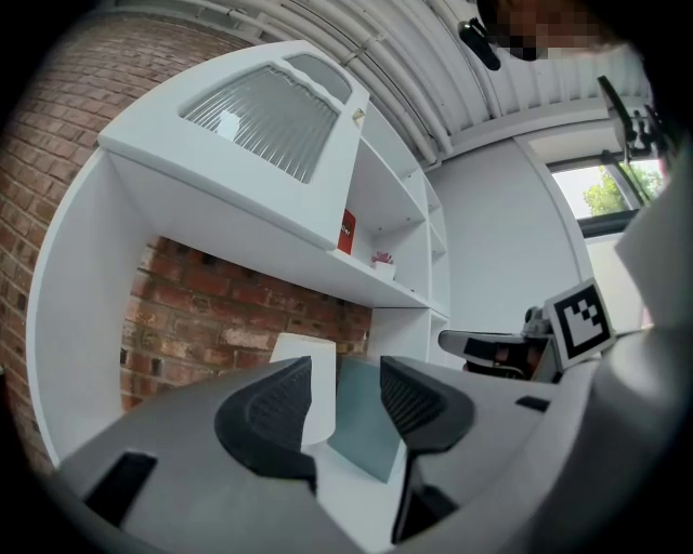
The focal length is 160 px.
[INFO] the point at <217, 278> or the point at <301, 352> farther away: point at <217, 278>
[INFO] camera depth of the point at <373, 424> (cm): 35.5
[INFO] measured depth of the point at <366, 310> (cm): 73.3
